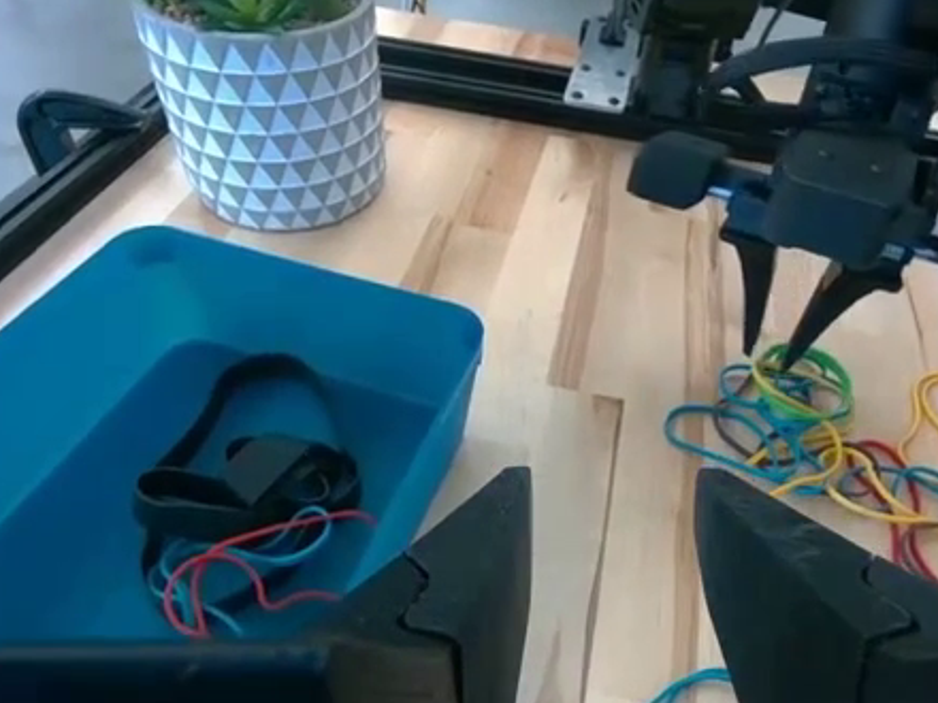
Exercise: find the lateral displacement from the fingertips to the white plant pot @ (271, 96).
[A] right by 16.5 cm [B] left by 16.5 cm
B
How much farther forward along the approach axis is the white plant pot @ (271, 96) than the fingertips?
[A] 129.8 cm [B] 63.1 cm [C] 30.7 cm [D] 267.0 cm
C
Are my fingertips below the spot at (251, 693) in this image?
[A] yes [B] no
B
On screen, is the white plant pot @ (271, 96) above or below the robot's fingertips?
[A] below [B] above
B
